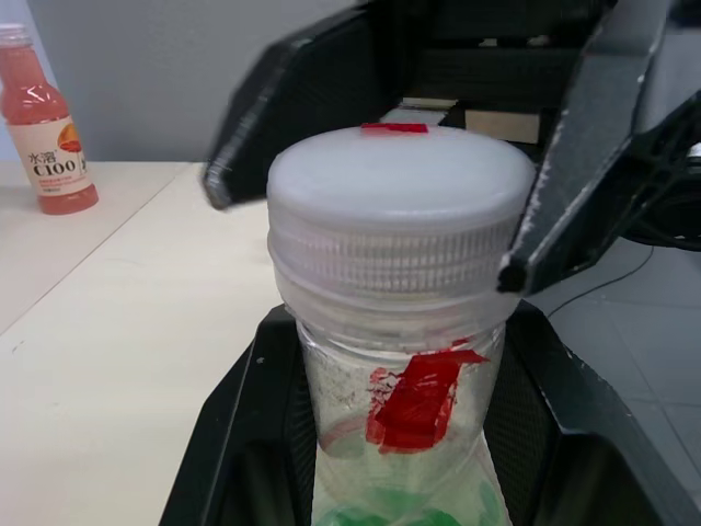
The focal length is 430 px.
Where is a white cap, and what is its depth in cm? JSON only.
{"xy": [348, 216], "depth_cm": 5.1}
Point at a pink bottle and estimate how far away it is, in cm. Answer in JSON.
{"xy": [33, 106], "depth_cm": 46.1}
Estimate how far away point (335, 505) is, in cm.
7.8
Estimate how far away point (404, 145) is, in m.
0.067
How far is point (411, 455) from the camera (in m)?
0.070
